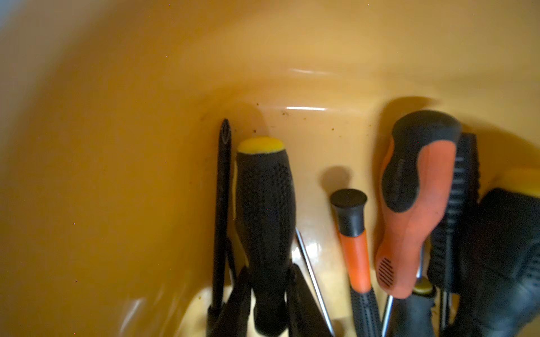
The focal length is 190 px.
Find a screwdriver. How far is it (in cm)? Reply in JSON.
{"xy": [420, 156], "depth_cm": 7.2}
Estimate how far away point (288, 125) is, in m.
0.081
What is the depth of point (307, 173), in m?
0.088
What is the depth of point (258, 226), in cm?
6.6
